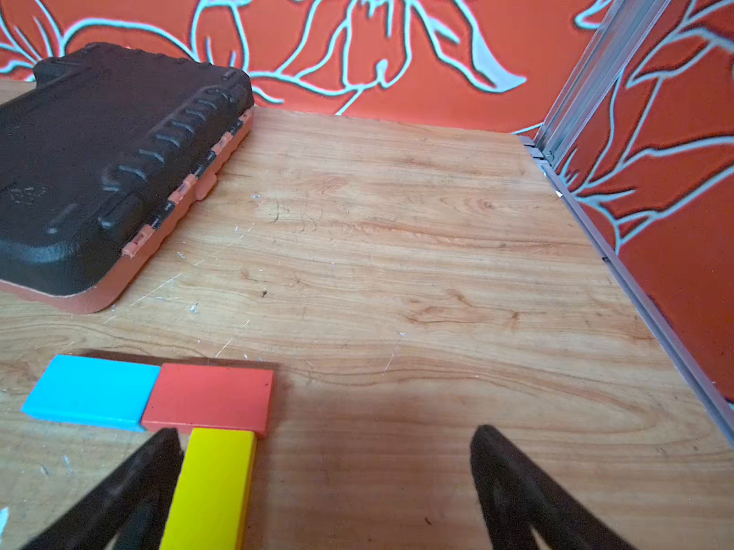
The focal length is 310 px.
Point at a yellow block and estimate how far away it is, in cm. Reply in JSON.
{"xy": [208, 507], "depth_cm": 13.2}
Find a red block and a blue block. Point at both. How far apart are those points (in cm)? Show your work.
Red block: pixel (199, 396), depth ≈ 16.0 cm
Blue block: pixel (92, 392), depth ≈ 15.7 cm
Gap across the image ≈ 5.3 cm
Depth gap = 16.0 - 15.7 = 0.3 cm
Total distance = √(gap across the image² + depth gap²) = √(5.3² + 0.3²) = 5.3 cm
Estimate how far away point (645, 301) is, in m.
0.259
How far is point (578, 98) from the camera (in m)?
0.373
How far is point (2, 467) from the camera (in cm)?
14.7
